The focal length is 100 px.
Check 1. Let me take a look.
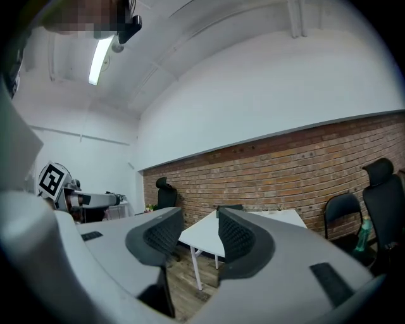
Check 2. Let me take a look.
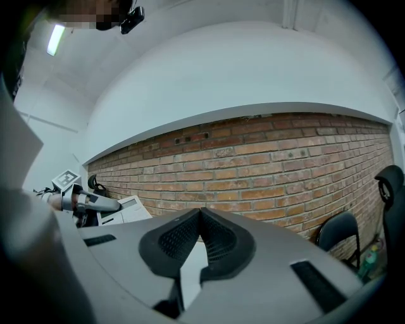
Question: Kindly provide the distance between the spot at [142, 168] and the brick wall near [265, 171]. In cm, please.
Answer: roughly 83.6 cm

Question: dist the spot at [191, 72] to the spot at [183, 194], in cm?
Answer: roughly 78.4 cm

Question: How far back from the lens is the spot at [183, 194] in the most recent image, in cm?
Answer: roughly 54.8 cm

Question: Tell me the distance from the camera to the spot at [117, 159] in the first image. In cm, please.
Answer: roughly 202.7 cm

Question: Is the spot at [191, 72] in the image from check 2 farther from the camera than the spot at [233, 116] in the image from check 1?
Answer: no

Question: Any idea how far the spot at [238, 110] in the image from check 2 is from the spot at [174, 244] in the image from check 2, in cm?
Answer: roughly 50.2 cm

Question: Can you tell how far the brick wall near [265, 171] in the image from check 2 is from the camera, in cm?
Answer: roughly 43.4 cm

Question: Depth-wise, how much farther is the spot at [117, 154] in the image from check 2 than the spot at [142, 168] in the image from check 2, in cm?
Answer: roughly 16.5 cm

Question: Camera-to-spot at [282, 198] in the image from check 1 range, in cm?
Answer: roughly 68.0 cm

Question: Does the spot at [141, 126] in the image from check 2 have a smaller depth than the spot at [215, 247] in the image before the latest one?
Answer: no

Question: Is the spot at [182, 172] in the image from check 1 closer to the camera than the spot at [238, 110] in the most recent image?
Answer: no

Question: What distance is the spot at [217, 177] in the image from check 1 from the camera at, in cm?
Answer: roughly 110.3 cm

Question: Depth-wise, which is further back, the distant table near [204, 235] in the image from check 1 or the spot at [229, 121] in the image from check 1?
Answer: the spot at [229, 121] in the image from check 1

